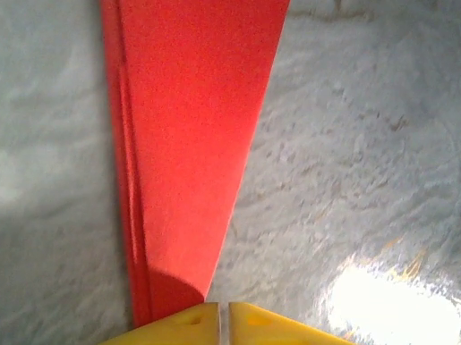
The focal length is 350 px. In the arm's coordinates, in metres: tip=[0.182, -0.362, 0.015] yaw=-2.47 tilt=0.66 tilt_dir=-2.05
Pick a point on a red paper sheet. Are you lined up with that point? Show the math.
Red paper sheet: at (191, 39)
Where the gripper would land if lowered straight down: (216, 318)
Offset right in the picture ≈ -0.006 m
Offset up in the picture ≈ 0.070 m
Picture right, in the arm's axes = (cos(yaw), sin(yaw)) = (cos(-2.47), sin(-2.47)) = (-0.783, -0.622)
Picture up, in the arm's axes = (-sin(yaw), cos(yaw)) = (0.622, -0.783)
Move = offset right × picture right + offset up × picture up = -0.006 × (-0.783, -0.622) + 0.070 × (0.622, -0.783) = (0.048, -0.051) m
New position = tip + move = (0.182, -0.362) + (0.048, -0.051) = (0.230, -0.413) m
Distance to move = √(0.048² + (-0.051)²) = 0.070 m
Lined up (within 0.02 m)? 0.070 ≥ 0.02, so no
